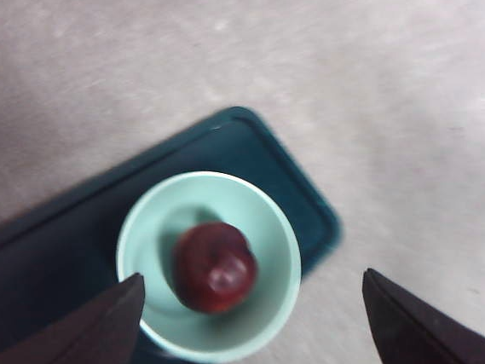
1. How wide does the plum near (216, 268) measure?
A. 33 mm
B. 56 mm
B.
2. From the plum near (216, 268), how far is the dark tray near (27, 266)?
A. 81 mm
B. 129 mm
B.
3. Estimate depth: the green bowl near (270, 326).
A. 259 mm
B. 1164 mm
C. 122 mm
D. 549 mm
A.
